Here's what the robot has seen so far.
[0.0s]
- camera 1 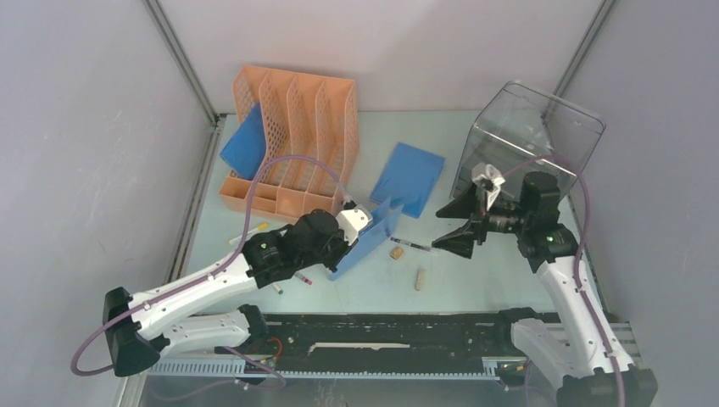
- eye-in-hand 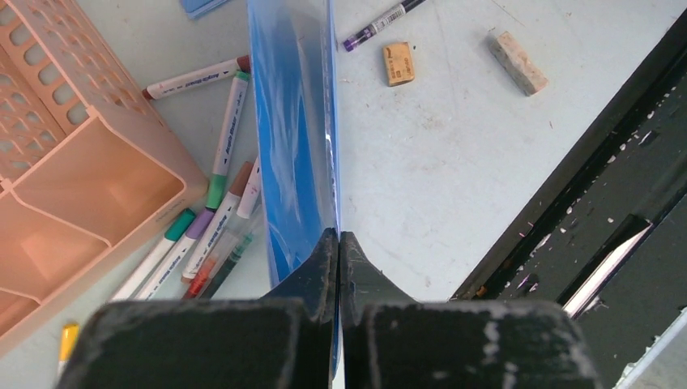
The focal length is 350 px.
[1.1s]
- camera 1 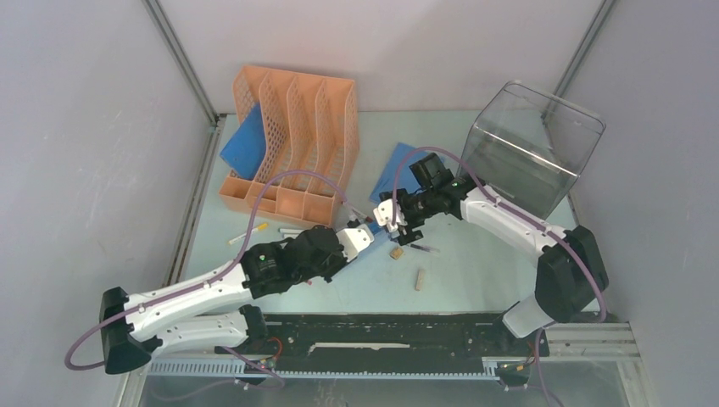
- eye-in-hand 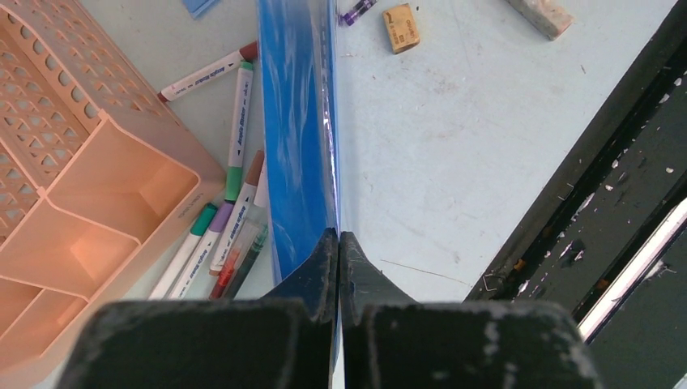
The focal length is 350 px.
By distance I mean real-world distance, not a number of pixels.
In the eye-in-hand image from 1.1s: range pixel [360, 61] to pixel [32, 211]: 11.0 in
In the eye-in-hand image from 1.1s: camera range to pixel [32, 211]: 10.2 in
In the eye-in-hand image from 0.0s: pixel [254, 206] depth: 12.1 in
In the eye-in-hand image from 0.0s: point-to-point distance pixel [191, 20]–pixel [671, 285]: 18.5 in
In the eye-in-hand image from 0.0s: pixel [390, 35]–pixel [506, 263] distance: 8.7 in
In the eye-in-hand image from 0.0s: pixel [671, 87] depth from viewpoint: 11.1 in
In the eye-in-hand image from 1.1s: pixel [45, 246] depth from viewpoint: 11.8 in
